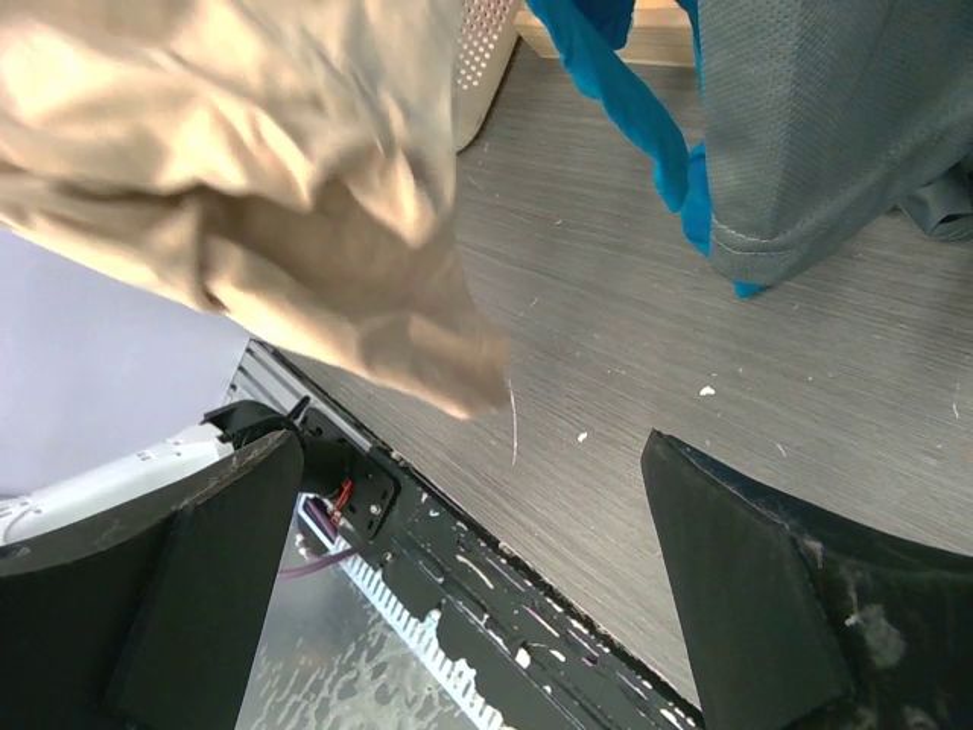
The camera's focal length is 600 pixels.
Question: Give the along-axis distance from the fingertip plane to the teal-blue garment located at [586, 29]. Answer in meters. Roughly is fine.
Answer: ~0.14 meters.

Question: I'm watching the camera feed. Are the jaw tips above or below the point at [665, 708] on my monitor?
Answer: Above.

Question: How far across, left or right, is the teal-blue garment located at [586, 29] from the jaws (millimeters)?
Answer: Right: 39 millimeters.

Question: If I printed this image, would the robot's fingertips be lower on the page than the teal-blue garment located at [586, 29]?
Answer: Yes.

